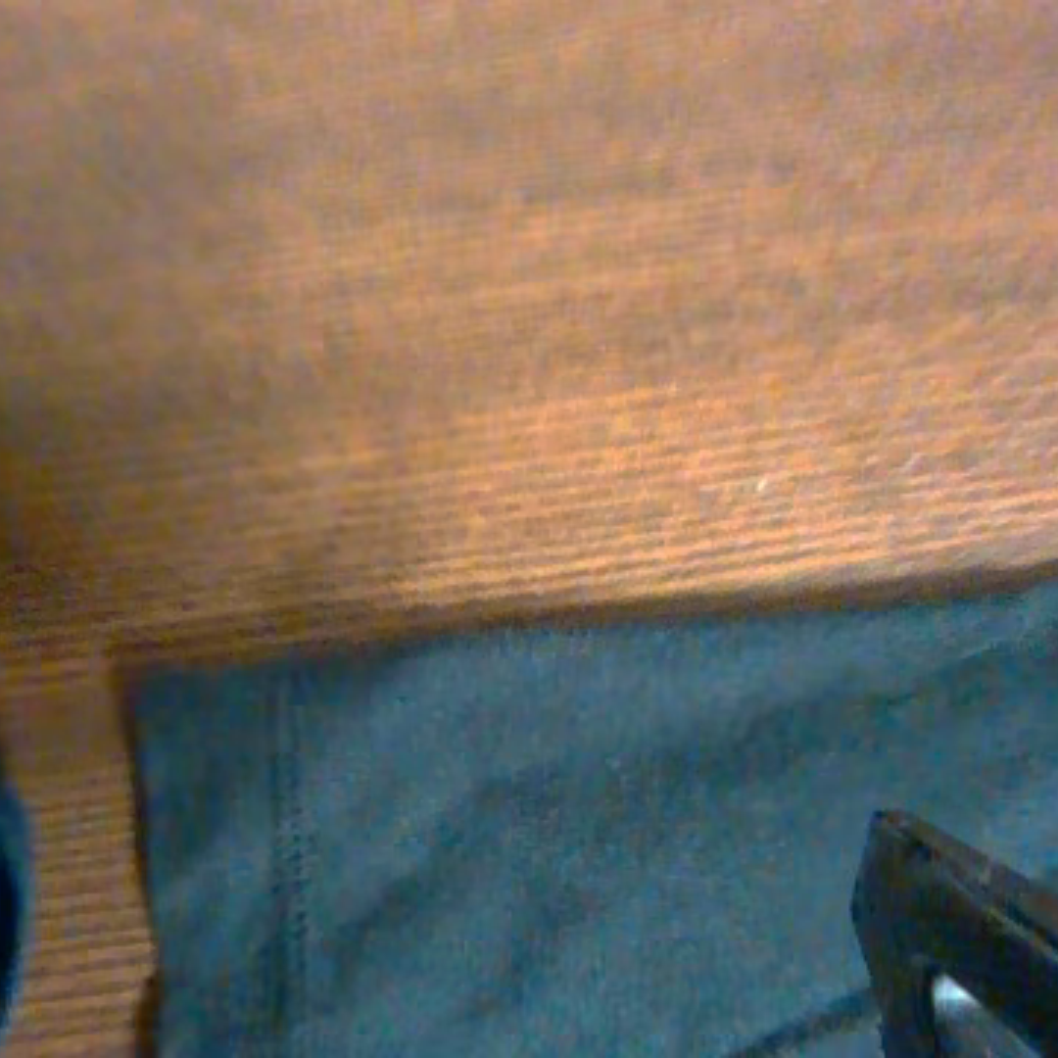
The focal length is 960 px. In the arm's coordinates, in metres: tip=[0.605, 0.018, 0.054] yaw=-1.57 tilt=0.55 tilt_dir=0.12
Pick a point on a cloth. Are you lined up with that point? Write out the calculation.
Cloth: at (506, 833)
Going straight down, the gripper lands at: (438, 774)
Gap right in the image ≈ 0.011 m
Gap up in the image ≈ -0.008 m
Image right, in the arm's axes = (cos(yaw), sin(yaw)) = (cos(-1.57), sin(-1.57)) = (0.001, -1.000)
Image up, in the arm's axes = (-sin(yaw), cos(yaw)) = (1.000, 0.001)
Move = gap right × image right + gap up × image up = 0.011 × (0.001, -1.000) + (-0.008) × (1.000, 0.001) = (-0.008, -0.011) m
Target = tip + move = (0.605, 0.018) + (-0.008, -0.011) = (0.597, 0.007) m
Length of the move = √((-0.008)² + (-0.011)²) = 0.014 m
Lined up (within 0.02 m)? 0.014 < 0.02, so yes
